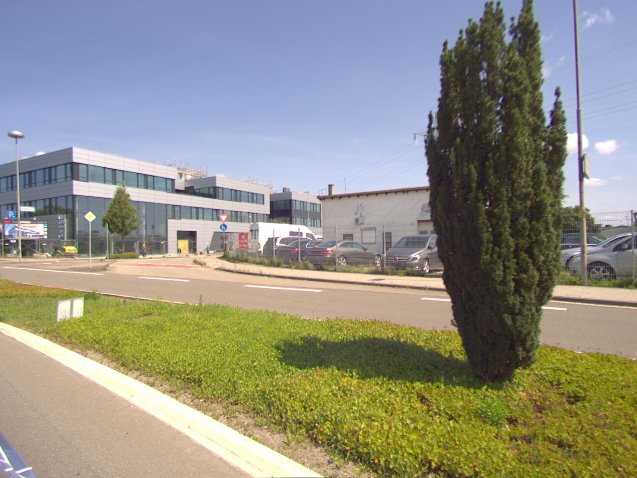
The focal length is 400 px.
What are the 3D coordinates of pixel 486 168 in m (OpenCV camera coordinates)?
(1.37, -0.56, 3.29)

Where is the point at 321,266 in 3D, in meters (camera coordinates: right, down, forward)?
(0.14, 1.19, 17.71)

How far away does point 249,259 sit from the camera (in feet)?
80.8

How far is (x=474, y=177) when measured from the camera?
3.32 m

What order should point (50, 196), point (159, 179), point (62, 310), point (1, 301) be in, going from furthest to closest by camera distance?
point (159, 179) > point (50, 196) > point (1, 301) > point (62, 310)

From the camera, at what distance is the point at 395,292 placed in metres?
11.3

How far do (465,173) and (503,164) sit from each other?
0.96 feet

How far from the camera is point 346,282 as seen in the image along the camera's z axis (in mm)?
13643

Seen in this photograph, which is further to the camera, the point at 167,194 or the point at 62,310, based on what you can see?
the point at 167,194

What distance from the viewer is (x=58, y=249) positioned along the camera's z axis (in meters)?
45.8

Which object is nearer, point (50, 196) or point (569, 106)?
point (569, 106)

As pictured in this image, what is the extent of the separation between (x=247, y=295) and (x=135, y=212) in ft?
110

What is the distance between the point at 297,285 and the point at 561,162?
11.1 meters

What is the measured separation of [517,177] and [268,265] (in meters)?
18.8

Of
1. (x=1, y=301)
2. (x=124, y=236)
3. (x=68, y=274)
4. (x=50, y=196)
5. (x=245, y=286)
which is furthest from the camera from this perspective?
(x=50, y=196)

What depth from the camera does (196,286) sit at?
1361 centimetres

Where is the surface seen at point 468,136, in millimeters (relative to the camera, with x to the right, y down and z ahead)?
(1332, -887, 3567)

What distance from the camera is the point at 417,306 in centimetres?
901

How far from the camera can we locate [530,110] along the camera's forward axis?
317cm

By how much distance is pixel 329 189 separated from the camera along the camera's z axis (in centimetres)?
4135

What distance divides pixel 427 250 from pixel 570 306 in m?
5.86

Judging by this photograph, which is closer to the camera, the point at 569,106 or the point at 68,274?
the point at 569,106

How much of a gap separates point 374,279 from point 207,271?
418 inches
